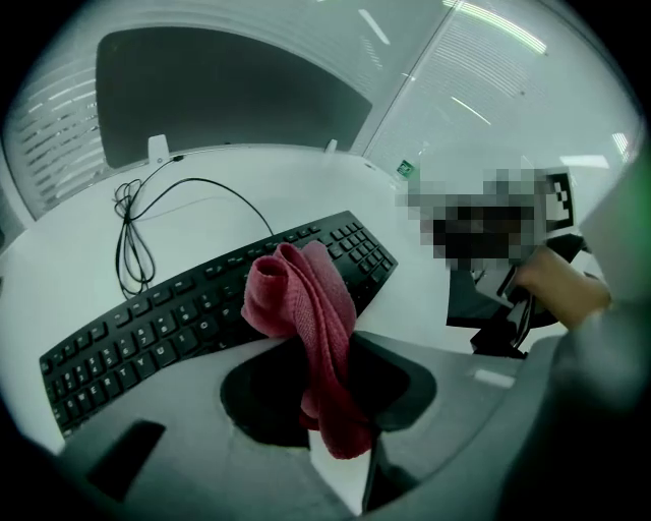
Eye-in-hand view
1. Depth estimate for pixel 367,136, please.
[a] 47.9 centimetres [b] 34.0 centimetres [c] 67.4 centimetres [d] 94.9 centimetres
[c] 67.4 centimetres
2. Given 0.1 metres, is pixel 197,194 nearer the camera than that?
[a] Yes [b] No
[b] No
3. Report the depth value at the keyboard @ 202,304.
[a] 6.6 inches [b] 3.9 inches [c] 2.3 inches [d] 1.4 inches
[b] 3.9 inches
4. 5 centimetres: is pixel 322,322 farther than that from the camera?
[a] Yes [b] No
[a] Yes
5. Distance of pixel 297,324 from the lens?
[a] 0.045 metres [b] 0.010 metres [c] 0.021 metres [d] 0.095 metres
[d] 0.095 metres
